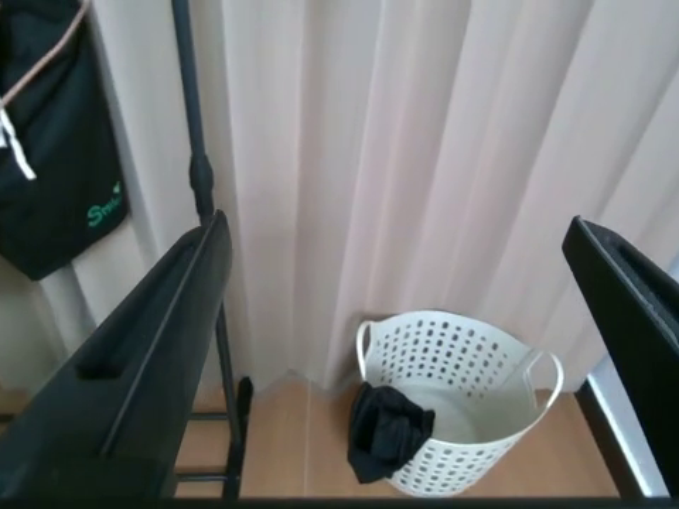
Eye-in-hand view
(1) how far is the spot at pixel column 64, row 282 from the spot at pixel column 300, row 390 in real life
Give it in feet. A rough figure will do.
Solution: 2 ft
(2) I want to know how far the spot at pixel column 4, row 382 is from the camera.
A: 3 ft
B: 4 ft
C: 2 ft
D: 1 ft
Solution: B: 4 ft
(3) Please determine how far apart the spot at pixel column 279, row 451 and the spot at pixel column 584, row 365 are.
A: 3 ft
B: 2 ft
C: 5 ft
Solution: A: 3 ft
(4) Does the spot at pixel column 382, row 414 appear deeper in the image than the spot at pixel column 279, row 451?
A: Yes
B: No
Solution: B: No
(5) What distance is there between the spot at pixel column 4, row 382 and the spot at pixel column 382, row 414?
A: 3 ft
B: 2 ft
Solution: A: 3 ft
